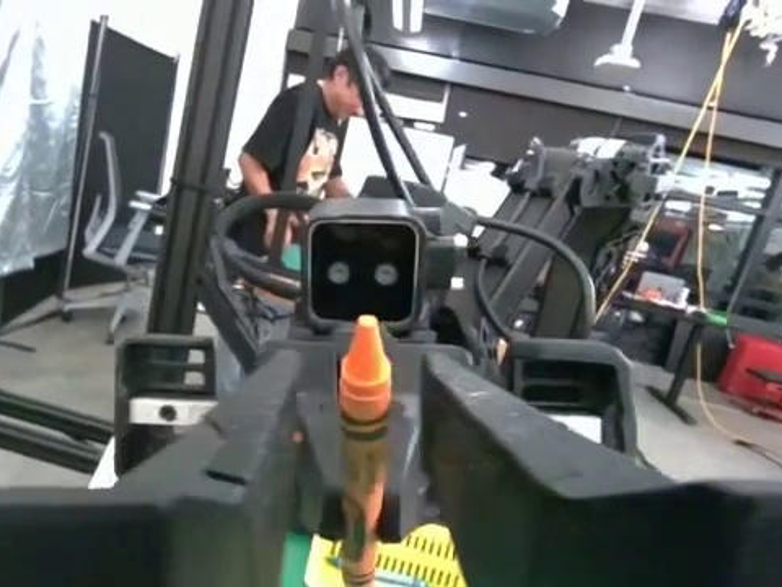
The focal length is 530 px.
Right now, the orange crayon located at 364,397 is 0.016 m from the gripper tips.
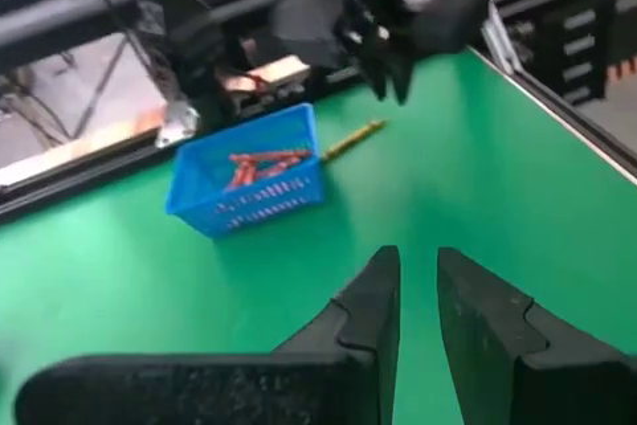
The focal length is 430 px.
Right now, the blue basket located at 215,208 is 0.337 m from the gripper tips.
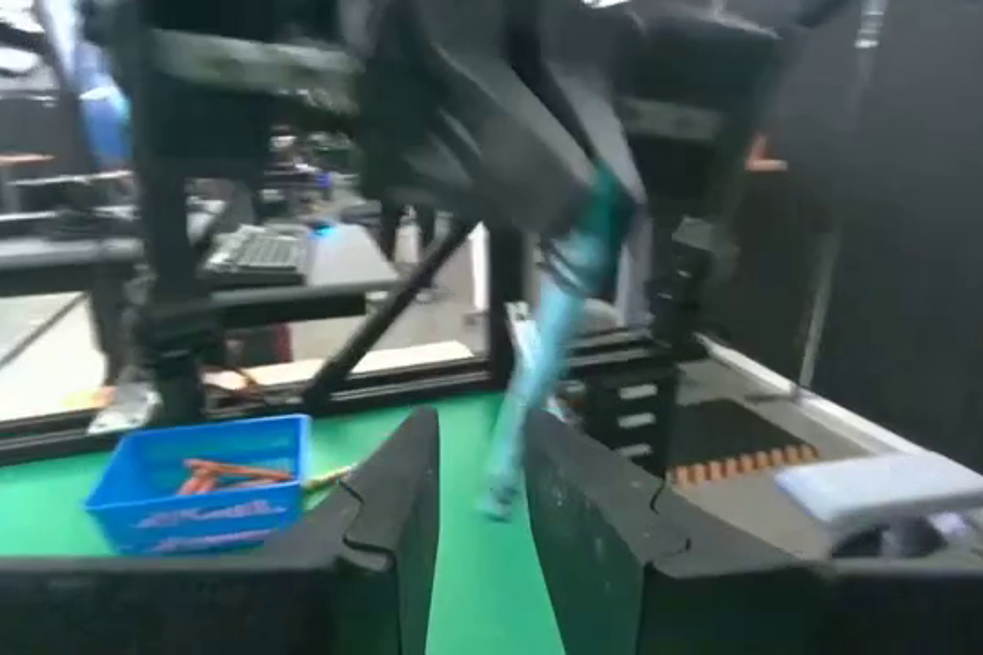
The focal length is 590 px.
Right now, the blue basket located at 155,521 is 0.382 m from the gripper tips.
